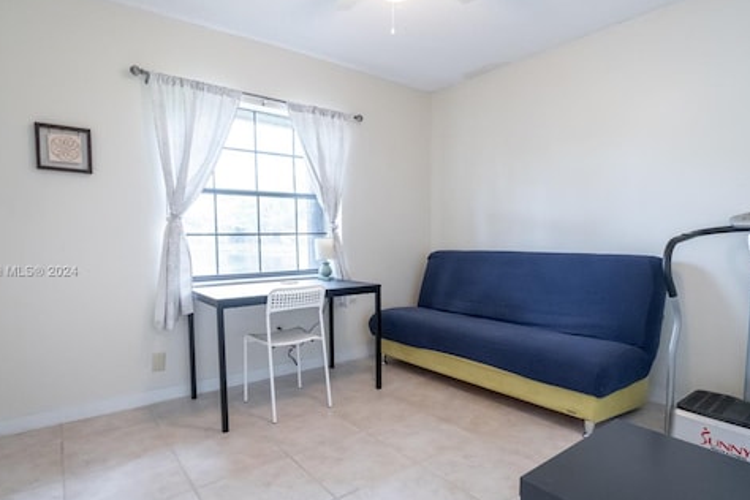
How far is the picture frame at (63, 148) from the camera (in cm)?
248.0
